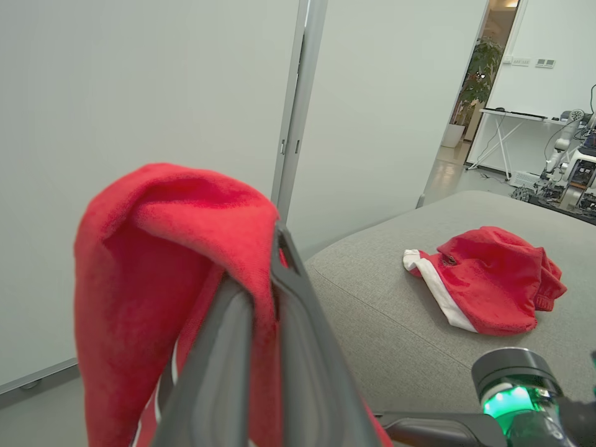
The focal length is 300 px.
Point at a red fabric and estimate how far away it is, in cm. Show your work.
Location: (501, 280)
Edges: (457, 305), (534, 247)
Apparent span = √((534 − 457)² + (305 − 247)²) = 96 px
Physical span ≈ 12.7 cm
Depth = focal length × physical span ÷ apparent span = 300 × 12.7 ÷ 96 = 39.7 cm
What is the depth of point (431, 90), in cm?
108.2
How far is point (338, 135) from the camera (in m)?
0.854
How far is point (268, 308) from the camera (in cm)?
7.5
